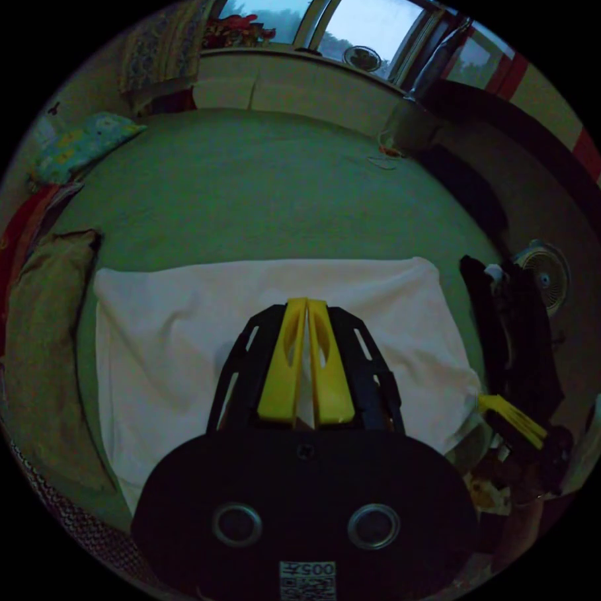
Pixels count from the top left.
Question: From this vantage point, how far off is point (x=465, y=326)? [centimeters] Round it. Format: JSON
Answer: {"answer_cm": 33}

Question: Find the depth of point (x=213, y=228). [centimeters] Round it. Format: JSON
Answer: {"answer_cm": 30}

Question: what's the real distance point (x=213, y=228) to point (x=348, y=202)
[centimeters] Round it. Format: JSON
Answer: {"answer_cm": 33}

